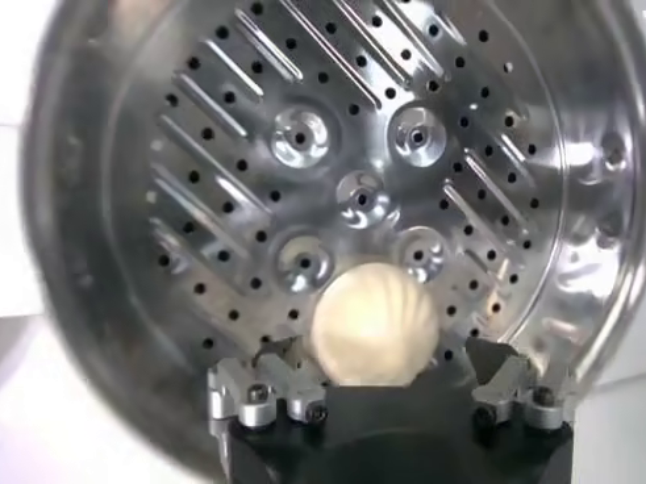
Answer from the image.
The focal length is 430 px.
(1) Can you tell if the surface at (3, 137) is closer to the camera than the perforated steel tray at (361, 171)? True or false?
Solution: true
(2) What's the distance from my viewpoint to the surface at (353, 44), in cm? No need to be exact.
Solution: 25 cm
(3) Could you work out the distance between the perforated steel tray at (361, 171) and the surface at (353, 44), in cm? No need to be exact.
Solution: 7 cm
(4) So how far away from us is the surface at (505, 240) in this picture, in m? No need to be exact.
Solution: 0.28 m
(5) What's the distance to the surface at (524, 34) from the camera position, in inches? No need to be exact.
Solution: 10 in
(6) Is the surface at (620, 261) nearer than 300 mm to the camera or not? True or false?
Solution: true
